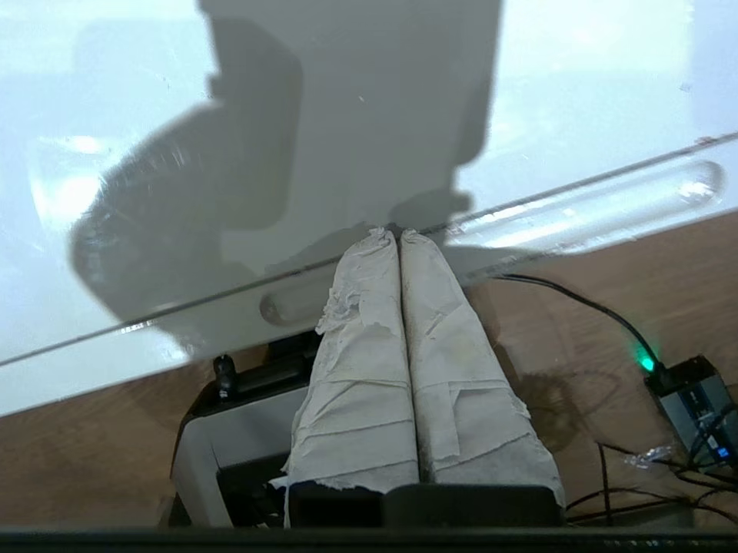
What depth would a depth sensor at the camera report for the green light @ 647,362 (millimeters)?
Roughly 841 mm.

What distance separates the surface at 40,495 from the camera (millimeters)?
Close to 1092 mm.

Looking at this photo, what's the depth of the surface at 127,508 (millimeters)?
The depth is 1083 mm.

